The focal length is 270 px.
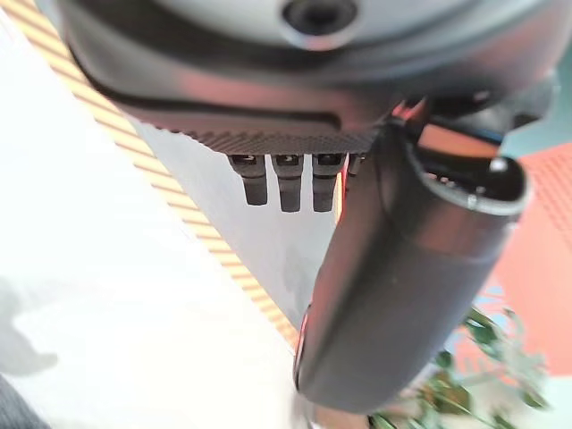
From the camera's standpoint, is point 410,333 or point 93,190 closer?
point 410,333

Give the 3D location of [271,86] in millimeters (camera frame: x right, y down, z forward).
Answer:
(-5, -25, 49)

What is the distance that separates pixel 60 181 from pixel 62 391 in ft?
1.091

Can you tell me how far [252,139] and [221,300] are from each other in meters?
0.740

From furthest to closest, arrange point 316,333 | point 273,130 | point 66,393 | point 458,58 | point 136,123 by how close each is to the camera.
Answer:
point 136,123 → point 66,393 → point 316,333 → point 273,130 → point 458,58

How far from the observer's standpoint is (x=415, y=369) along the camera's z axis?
0.255ft

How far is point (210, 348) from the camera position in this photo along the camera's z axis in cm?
68.1

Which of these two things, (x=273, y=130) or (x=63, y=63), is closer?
(x=273, y=130)

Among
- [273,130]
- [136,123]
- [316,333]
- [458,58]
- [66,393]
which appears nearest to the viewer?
[458,58]

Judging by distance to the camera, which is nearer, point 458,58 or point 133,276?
point 458,58

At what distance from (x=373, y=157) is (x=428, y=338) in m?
0.047

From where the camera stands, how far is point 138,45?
0.146 feet

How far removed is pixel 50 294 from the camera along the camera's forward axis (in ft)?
1.358

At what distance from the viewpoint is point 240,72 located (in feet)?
0.155

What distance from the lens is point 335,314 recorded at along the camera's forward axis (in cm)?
7.6

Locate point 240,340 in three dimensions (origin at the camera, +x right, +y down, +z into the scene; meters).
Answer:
(-0.168, 0.333, 0.788)

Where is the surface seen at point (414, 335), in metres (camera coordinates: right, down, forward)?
(0.029, 0.028, 0.069)

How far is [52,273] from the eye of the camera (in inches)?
16.56

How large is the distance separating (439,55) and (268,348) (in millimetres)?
968

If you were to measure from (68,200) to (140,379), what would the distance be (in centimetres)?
35.3

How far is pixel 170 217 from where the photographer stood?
650mm

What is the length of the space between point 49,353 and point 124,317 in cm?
12.0

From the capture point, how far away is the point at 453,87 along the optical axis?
0.047 meters
